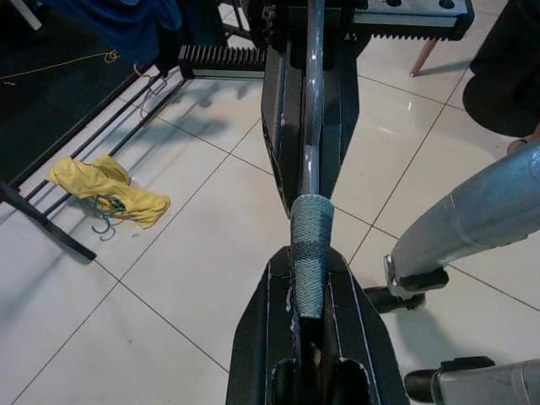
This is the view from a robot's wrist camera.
[request] I need to know which of the point at (180, 121) and the point at (360, 353) is farther from the camera.
[reply] The point at (180, 121).
[request] From where the camera stands, is the point at (327, 237) or the point at (481, 67) closer?
[reply] The point at (327, 237).
[request] Say whether the point at (507, 374) is located less than 300 millimeters from the camera that shot this. (yes/no)
[reply] No.
[request] How far does the camera sit from the point at (429, 222), in mm?
[reply] Around 481 millimeters.
[request] In three-dimensional space, how far apart are the point at (360, 353) and the point at (327, 237), in mm?
[reply] Around 27 millimeters.
[request] camera to the point at (28, 186) distance pls
Answer in mm.
[reply] Around 1060 millimeters.
[request] What's the length of the vector from the point at (429, 222) to the point at (180, 121), in mm?
[reply] Around 907 millimeters.
